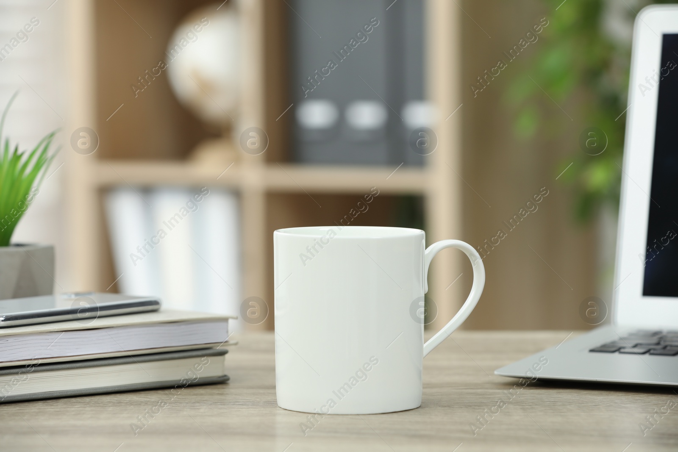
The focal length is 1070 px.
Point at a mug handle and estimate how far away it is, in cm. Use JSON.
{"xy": [471, 295], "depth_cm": 63.1}
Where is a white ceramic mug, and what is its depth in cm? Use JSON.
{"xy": [354, 318], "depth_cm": 59.1}
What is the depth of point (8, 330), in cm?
61.6
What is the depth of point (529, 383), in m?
0.670
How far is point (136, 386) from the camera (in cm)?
65.1
